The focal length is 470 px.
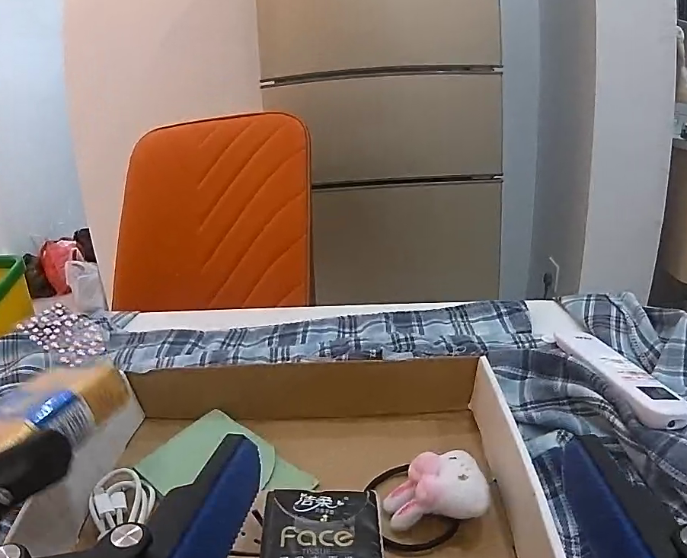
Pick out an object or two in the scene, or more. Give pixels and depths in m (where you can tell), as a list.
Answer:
- black hair tie [412,548]
- white cable [123,500]
- blue checked shirt [562,405]: 0.262 m
- cardboard box [492,401]: 0.239 m
- black tissue pack [325,553]: 0.153 m
- green sheet [199,438]: 0.268 m

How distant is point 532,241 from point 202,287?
1263 millimetres

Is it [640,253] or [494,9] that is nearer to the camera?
[494,9]

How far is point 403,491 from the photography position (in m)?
0.214

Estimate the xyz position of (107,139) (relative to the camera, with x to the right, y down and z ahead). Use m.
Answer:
(-0.901, -0.528, 1.548)

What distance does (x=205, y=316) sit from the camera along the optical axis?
0.449 m

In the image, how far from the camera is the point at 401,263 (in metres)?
1.087

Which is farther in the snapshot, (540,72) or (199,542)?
(540,72)

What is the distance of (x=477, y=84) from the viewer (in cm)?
90.8

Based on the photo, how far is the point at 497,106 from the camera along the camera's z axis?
923 mm

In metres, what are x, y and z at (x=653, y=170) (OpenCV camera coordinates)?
(0.786, -0.299, 0.993)

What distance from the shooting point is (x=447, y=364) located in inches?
10.87

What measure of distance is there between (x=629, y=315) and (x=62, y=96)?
3555 mm

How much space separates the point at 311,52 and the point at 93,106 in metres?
1.065

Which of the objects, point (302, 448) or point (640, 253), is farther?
point (640, 253)

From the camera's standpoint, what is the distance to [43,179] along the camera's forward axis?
2.680 meters

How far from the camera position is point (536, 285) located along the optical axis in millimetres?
1523

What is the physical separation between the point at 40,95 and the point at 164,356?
3.191 meters
